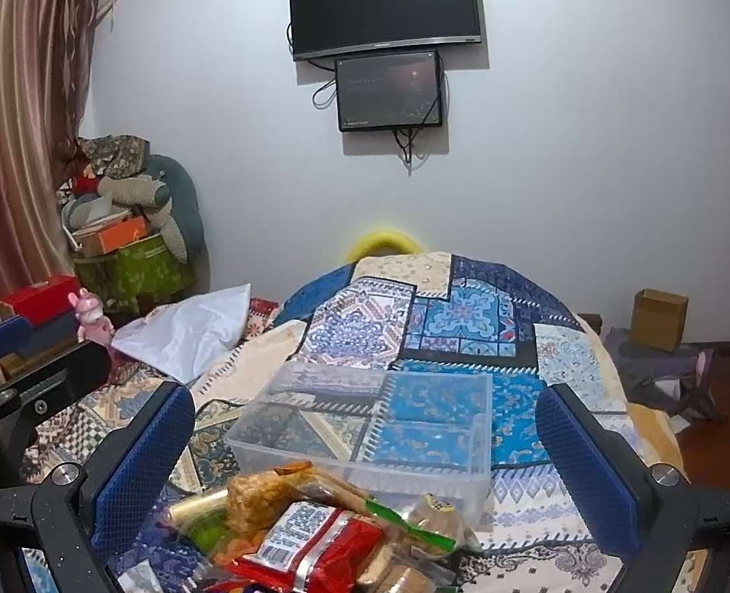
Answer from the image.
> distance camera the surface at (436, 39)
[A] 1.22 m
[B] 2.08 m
A
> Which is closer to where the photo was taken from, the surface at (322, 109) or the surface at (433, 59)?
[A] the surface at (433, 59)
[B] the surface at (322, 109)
A
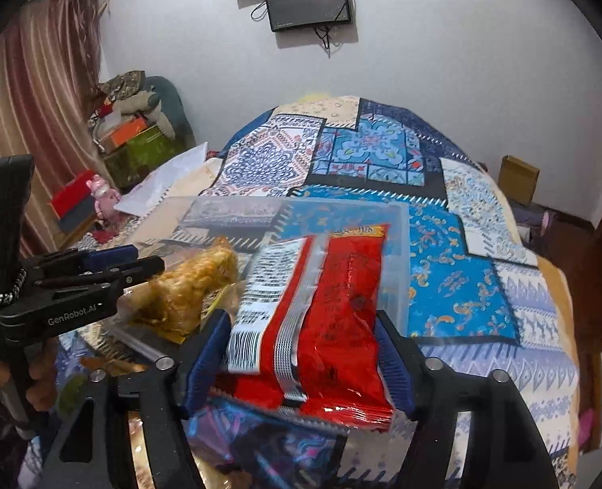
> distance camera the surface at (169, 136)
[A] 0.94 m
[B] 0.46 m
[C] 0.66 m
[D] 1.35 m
D
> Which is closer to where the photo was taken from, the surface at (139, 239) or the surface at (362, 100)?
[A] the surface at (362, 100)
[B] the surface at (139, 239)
B
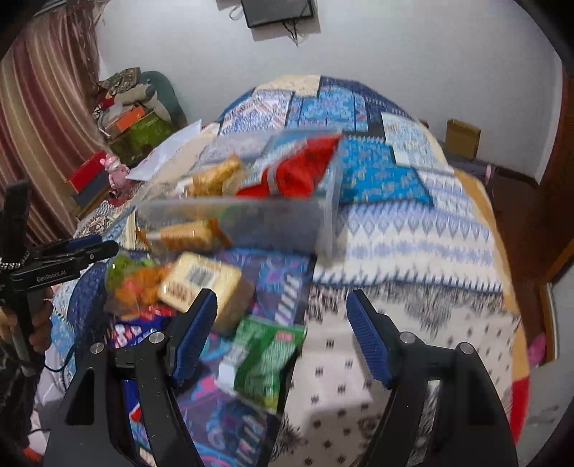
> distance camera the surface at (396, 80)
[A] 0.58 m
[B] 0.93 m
B
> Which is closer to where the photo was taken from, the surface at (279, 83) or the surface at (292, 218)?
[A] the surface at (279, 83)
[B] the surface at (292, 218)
B
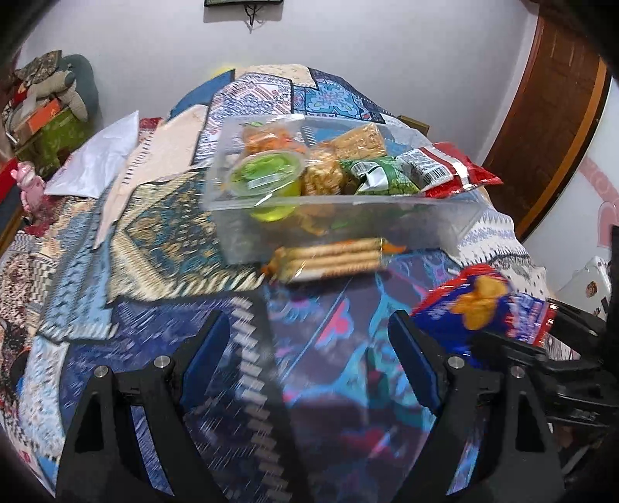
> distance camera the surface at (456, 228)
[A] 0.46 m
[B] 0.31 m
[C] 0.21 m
C
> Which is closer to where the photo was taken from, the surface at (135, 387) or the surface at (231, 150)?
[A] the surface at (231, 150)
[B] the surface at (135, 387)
B
